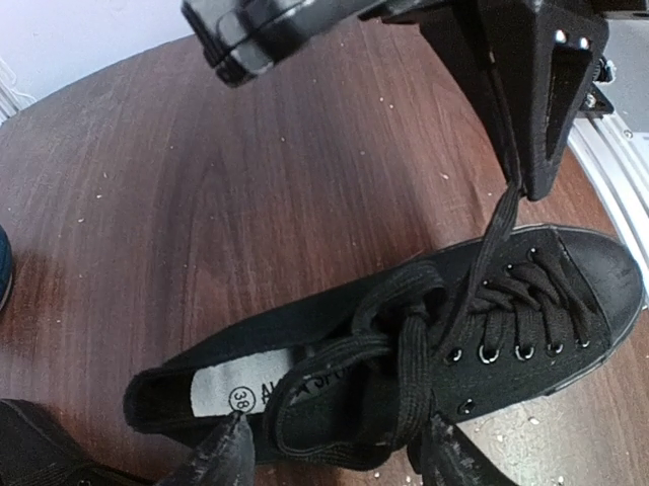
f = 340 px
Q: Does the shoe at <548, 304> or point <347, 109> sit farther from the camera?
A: Point <347, 109>.
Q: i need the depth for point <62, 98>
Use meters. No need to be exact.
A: 0.33 meters.
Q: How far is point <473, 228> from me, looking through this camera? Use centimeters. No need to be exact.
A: 20 centimeters.
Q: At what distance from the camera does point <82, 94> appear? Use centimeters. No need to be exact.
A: 32 centimeters.
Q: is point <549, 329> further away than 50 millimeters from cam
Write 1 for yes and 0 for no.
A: 1
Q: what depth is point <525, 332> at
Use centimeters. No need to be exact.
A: 12 centimeters.
